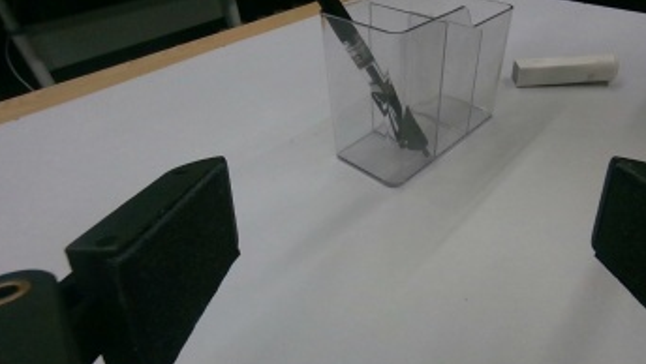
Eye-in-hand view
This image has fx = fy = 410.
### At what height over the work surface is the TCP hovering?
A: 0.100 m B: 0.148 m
A: 0.100 m

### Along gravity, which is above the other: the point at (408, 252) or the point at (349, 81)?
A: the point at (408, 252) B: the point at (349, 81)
B: the point at (349, 81)

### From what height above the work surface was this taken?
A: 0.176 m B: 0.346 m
A: 0.176 m

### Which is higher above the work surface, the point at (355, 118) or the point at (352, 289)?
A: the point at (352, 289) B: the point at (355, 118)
B: the point at (355, 118)

